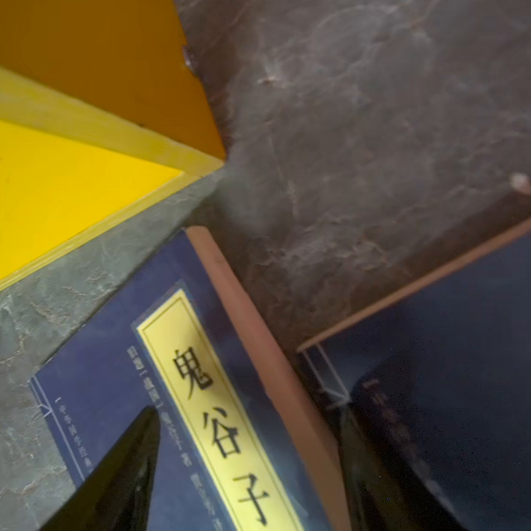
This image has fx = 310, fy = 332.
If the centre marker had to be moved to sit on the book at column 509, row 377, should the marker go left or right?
right
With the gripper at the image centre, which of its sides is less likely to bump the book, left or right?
left
